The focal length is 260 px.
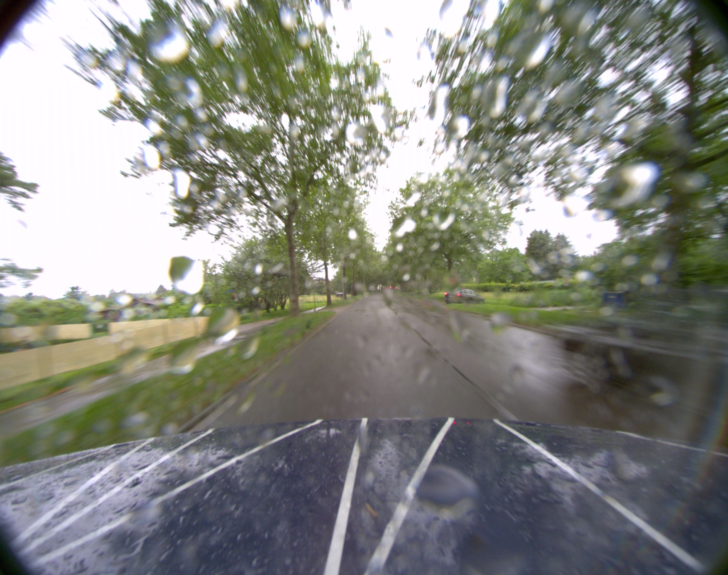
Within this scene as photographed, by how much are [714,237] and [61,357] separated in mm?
36118

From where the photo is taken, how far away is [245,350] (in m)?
7.25

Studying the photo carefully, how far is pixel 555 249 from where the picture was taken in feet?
208

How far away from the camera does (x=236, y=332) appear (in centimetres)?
1905

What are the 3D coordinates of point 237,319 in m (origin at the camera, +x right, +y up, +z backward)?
(-13.59, -3.12, -27.19)

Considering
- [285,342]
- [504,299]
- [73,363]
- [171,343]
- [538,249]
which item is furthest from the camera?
[538,249]

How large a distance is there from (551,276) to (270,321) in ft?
225

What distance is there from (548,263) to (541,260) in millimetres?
1822

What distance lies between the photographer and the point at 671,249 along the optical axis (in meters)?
8.06

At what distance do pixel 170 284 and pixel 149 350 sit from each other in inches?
2031

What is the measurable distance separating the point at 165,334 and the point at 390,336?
1237cm

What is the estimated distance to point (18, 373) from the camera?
788cm

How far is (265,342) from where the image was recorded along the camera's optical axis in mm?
8270

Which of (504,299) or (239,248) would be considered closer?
(239,248)

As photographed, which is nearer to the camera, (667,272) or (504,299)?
(667,272)

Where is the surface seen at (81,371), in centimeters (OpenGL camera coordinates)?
(-1055, -301, -950)

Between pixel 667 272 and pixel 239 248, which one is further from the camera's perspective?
pixel 239 248

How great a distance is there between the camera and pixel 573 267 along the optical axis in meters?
61.9

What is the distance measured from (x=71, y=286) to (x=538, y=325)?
10271 cm

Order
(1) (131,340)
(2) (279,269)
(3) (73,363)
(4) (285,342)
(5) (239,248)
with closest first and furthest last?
1. (4) (285,342)
2. (3) (73,363)
3. (1) (131,340)
4. (5) (239,248)
5. (2) (279,269)

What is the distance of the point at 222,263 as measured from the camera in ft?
101

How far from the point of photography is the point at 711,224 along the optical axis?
1773 centimetres

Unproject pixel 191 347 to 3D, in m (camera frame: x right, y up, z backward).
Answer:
(-9.98, -3.26, -14.65)
